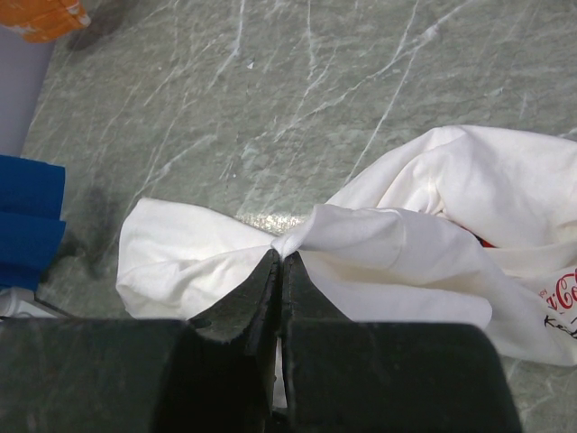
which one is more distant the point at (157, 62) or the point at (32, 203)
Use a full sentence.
Of the point at (157, 62) and the point at (32, 203), the one sitting further away is the point at (157, 62).
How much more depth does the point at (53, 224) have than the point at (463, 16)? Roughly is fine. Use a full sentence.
The extra depth of the point at (53, 224) over the point at (463, 16) is 6 cm.
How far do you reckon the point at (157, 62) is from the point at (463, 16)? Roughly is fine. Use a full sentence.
The vector from the point at (157, 62) to the point at (463, 16) has a length of 45 cm.
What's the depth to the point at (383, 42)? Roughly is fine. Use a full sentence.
Measured from the camera, the point at (383, 42) is 41 cm away.
